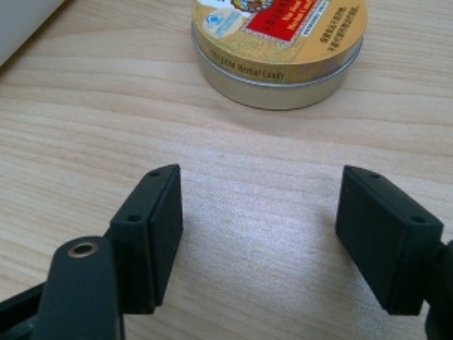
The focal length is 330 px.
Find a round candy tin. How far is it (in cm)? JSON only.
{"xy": [278, 45], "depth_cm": 11.7}
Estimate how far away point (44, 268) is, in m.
0.103
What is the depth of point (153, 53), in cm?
15.1
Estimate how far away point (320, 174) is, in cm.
11.9
